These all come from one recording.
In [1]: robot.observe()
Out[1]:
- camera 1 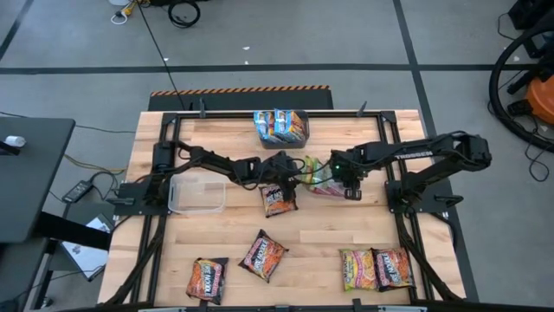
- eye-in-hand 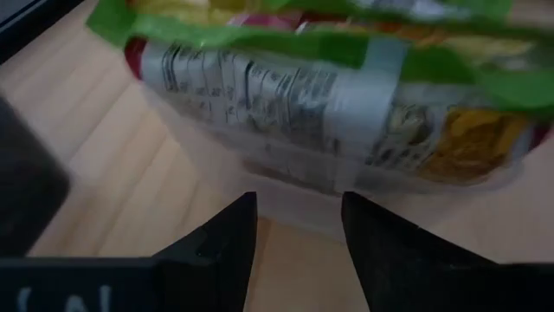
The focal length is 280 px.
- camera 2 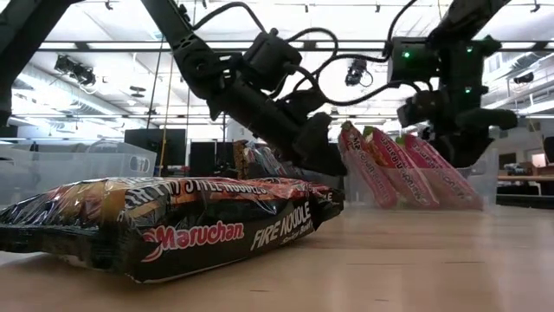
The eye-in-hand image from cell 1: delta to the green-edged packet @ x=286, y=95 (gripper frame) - left 8 mm, up 46 mm, back 22 mm
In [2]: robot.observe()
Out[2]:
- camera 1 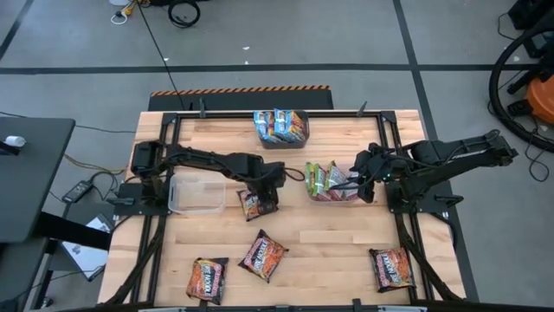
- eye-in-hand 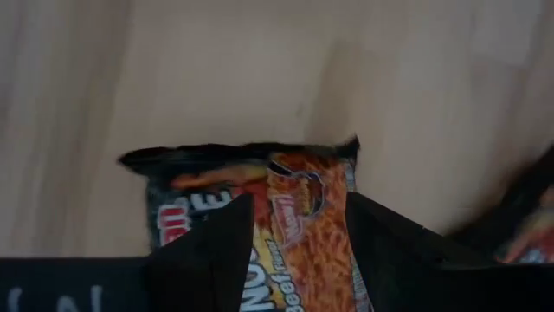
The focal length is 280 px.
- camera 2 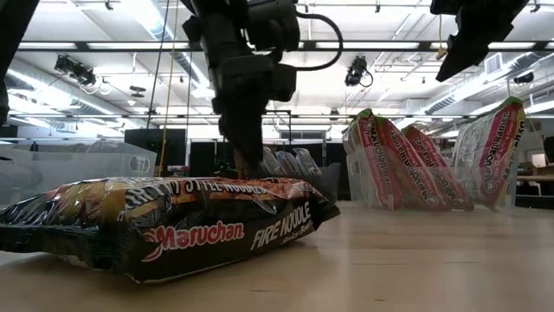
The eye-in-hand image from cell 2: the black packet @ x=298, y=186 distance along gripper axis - 31 mm
